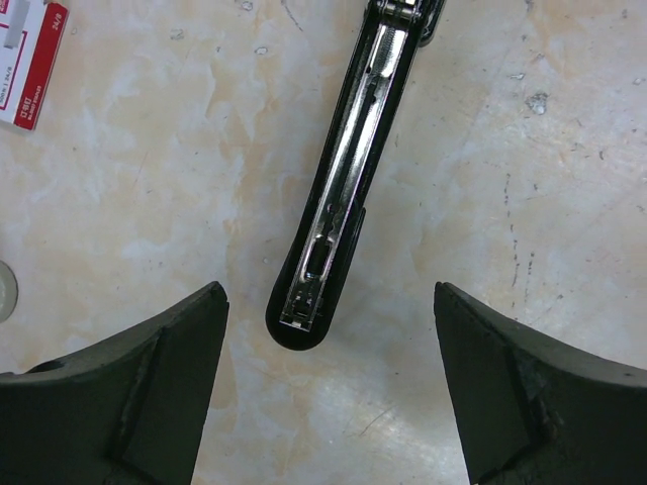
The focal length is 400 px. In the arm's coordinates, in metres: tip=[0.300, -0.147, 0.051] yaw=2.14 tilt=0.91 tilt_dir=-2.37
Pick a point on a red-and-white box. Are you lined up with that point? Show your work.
Red-and-white box: at (27, 55)
Going straight down, the gripper lands at: (340, 290)
Gap right in the image ~ -0.165 m
Gap up in the image ~ 0.117 m
Image right, in the arm's axes = (cos(yaw), sin(yaw)) = (cos(2.14), sin(2.14)) = (-0.539, 0.842)
Image up, in the arm's axes = (-sin(yaw), cos(yaw)) = (-0.842, -0.539)
Move = gap right * image right + gap up * image up = -0.165 * (-0.539, 0.842) + 0.117 * (-0.842, -0.539) = (-0.010, -0.202) m
Target = tip + move = (0.300, -0.147) + (-0.010, -0.202) = (0.290, -0.349) m
Distance to move = sqrt((-0.010)**2 + (-0.202)**2) = 0.202 m
Lined up (within 0.02 m)? 0.202 >= 0.02, so no
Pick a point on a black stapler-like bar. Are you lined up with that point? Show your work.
Black stapler-like bar: at (398, 25)
Going straight down, the gripper lands at: (340, 290)
Gap right in the image ~ 0.025 m
Gap up in the image ~ 0.105 m
Image right, in the arm's axes = (cos(yaw), sin(yaw)) = (cos(2.14), sin(2.14)) = (-0.539, 0.842)
Image up, in the arm's axes = (-sin(yaw), cos(yaw)) = (-0.842, -0.539)
Move = gap right * image right + gap up * image up = 0.025 * (-0.539, 0.842) + 0.105 * (-0.842, -0.539) = (-0.102, -0.036) m
Target = tip + move = (0.300, -0.147) + (-0.102, -0.036) = (0.198, -0.183) m
Distance to move = sqrt((-0.102)**2 + (-0.036)**2) = 0.108 m
Lined up (within 0.02 m)? 0.108 >= 0.02, so no
